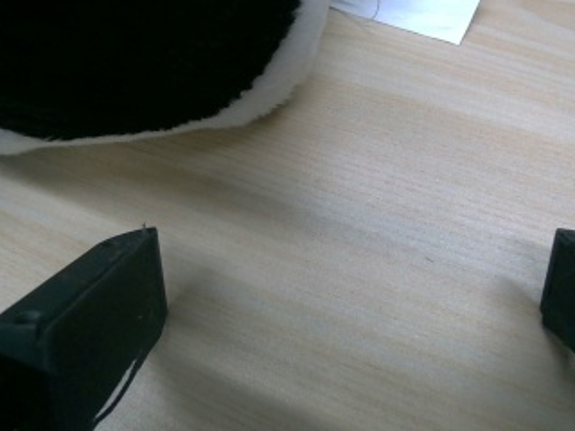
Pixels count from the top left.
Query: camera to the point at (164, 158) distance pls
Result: 123 millimetres
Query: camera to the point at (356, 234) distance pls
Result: 107 millimetres
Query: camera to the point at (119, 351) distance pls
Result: 68 millimetres
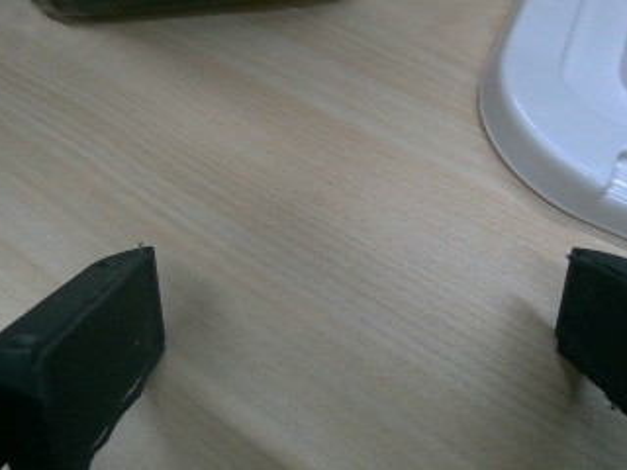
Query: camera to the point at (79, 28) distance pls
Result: 149 millimetres
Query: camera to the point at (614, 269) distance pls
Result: 70 millimetres
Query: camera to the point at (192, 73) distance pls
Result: 138 millimetres
